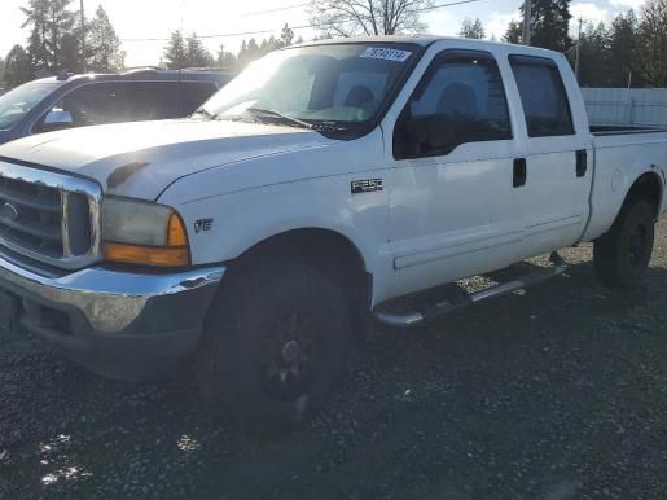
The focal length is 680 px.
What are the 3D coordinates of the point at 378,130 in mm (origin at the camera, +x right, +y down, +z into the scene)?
(242, -641, 3671)

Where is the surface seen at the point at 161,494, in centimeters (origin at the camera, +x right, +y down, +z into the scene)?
(-75, 107, 296)

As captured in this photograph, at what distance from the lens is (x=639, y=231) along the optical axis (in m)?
6.34

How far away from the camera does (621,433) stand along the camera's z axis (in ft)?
11.8

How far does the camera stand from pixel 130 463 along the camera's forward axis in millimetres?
3204

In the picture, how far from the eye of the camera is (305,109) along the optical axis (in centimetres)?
405

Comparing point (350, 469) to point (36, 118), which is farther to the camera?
point (36, 118)

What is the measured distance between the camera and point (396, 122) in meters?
3.76

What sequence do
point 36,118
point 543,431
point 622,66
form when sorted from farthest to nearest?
point 622,66 > point 36,118 > point 543,431

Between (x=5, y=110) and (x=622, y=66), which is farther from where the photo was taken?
(x=622, y=66)

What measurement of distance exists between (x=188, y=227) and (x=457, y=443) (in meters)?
1.74

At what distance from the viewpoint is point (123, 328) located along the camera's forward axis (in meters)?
2.84

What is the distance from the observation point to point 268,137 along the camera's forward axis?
3.45 metres

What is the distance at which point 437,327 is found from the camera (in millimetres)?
5207

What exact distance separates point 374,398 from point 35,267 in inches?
77.5

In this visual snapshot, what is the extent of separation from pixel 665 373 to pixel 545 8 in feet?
218

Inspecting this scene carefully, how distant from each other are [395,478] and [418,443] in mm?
362

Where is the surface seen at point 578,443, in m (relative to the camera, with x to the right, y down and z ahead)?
(1.25, 0.99, 3.49)

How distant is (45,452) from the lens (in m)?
3.27

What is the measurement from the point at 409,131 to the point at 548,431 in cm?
177

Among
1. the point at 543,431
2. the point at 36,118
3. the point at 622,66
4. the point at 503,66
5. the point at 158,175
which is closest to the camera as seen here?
the point at 158,175

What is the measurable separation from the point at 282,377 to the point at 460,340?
195 centimetres

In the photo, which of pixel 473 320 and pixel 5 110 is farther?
pixel 5 110
